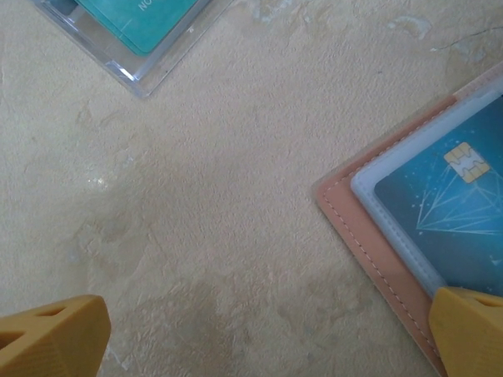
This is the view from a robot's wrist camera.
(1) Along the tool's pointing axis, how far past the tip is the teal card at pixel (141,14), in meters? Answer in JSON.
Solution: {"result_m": 0.077}
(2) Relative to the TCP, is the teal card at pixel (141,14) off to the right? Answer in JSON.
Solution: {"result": false}
